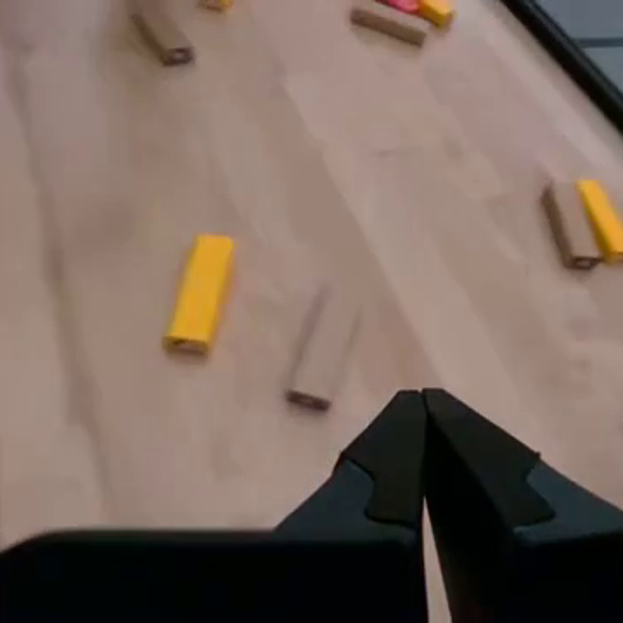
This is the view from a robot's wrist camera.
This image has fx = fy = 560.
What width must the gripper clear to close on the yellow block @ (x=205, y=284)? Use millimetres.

25 millimeters

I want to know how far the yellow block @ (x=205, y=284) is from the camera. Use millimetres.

319 millimeters

